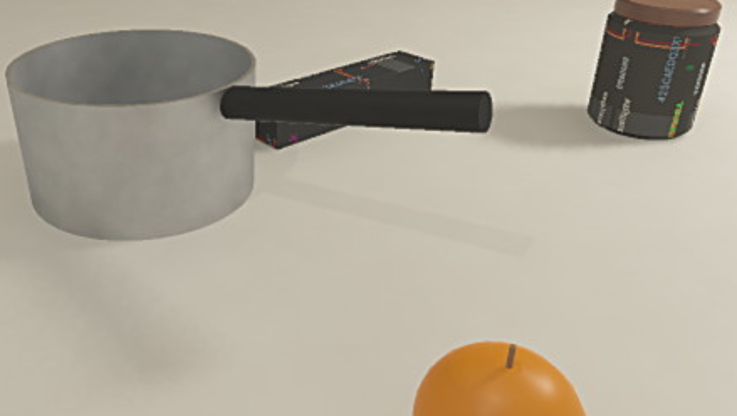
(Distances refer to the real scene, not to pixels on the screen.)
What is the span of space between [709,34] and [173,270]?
0.467m

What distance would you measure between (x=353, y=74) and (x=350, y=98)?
25.7 centimetres

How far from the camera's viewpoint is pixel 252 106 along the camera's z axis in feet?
1.404

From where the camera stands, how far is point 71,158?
1.383 ft

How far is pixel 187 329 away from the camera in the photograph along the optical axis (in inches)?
14.98

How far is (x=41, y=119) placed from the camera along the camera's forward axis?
0.415 metres

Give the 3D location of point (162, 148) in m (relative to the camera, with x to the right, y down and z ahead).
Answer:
(-0.128, -0.037, 0.425)

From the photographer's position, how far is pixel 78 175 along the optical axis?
0.427 m

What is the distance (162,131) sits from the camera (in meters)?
0.420

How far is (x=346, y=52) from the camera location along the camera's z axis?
32.69 inches

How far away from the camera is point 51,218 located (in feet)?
1.501

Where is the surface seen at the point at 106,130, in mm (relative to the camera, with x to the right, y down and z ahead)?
(-157, -47, 409)

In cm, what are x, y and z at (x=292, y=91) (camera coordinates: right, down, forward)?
(-4.5, -7.0, 41.7)

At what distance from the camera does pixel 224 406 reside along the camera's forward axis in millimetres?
335

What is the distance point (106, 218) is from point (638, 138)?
0.457 metres

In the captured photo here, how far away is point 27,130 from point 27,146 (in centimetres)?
1.5
